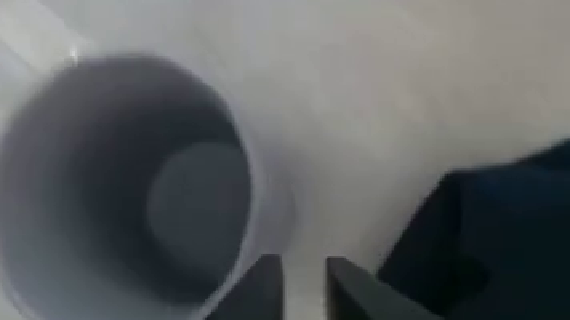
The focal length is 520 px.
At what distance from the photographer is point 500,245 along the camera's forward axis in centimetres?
17.2

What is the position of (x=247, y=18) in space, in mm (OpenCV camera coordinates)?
(-19, -69, 260)

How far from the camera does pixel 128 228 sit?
0.746 ft

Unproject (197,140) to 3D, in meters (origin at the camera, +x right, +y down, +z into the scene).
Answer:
(-0.042, -0.009, 0.248)

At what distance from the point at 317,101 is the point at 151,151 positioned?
0.262 feet

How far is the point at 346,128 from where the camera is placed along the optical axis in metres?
0.242

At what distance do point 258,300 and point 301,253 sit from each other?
15.8 cm

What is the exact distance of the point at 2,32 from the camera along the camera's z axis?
29.0 centimetres

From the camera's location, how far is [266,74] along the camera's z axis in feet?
0.832

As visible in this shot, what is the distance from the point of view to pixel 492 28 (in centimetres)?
23.5

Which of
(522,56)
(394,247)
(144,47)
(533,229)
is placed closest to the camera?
(533,229)

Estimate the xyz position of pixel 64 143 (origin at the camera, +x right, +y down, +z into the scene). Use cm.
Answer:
(-7.5, -0.6, 17.6)

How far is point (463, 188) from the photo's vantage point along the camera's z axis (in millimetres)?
180

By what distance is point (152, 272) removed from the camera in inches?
8.78

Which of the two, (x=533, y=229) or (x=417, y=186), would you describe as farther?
(x=417, y=186)

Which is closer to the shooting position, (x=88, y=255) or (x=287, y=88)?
(x=88, y=255)

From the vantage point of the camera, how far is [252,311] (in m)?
0.076

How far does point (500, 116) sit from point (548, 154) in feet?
0.083

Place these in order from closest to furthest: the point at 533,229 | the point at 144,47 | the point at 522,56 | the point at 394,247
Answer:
the point at 533,229 → the point at 394,247 → the point at 522,56 → the point at 144,47

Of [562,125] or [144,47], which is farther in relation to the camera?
[144,47]

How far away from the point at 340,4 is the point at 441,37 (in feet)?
0.161

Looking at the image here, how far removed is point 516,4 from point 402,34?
0.049 m

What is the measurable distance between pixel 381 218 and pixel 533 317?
0.076 meters
